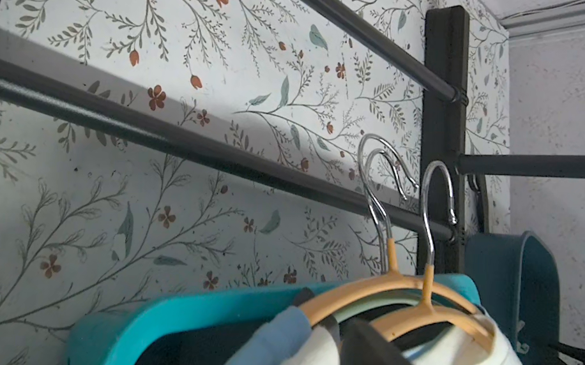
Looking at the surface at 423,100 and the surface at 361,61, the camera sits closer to the surface at 361,61.
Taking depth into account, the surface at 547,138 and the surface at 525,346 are 33.9 cm apart.
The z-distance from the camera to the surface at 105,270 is 25.9 cm.
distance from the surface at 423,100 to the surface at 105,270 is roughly 43.5 cm
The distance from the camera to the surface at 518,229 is 90.3 cm.
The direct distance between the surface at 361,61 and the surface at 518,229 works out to 55.8 cm.
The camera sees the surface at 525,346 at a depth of 74.6 cm.
